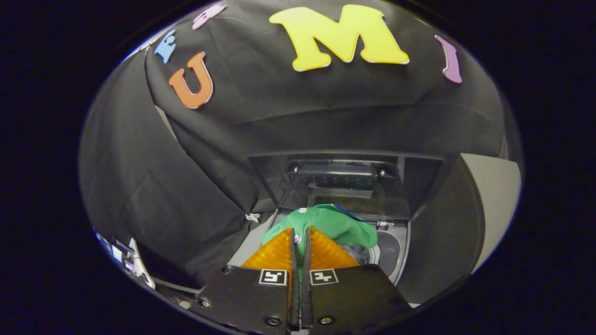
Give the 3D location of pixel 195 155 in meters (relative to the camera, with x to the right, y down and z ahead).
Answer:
(-0.631, -0.091, 0.722)

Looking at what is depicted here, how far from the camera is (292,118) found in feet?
1.68

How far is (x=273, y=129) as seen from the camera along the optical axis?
565mm

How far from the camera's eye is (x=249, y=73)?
15.09 inches

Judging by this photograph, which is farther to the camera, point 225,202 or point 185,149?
point 225,202

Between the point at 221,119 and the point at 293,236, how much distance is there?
641mm

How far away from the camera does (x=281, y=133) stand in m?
0.57

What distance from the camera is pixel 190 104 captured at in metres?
0.49

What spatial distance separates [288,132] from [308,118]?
0.350 feet

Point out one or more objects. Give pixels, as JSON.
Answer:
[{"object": "open top-loading washing machine", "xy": [396, 251]}, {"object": "green cloth garment", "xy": [332, 225]}]

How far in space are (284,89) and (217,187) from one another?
815 mm

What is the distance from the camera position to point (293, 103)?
46.2cm

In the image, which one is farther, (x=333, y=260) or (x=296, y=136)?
(x=296, y=136)

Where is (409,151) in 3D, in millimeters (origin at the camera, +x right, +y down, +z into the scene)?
(449, -85, 509)

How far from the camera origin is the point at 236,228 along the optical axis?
1.08 m

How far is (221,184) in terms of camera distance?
2.938 ft

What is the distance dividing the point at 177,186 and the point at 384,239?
1034mm
